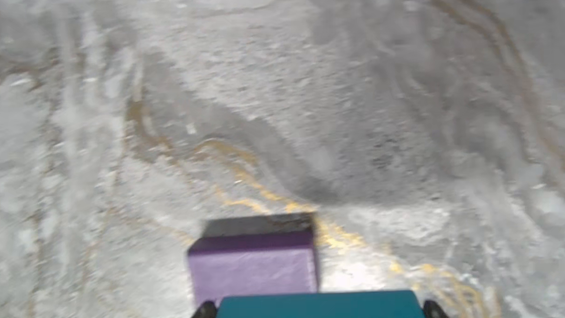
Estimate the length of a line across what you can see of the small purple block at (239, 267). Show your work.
Real span ≈ 6.0 cm
Endpoints: (191, 273), (315, 258)
Apparent span = sqrt((315 - 191)^2 + (273 - 258)^2) = 125 px
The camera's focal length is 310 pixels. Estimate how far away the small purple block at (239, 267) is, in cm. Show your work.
Depth = focal length * real span / apparent span = 310 * 6.0 / 125 = 14.9 cm
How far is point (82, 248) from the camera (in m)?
0.169
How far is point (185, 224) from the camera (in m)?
0.162
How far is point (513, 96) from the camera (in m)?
0.140
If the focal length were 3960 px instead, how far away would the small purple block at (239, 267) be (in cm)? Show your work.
Depth = focal length * real span / apparent span = 3960 * 6.0 / 125 = 190.1 cm
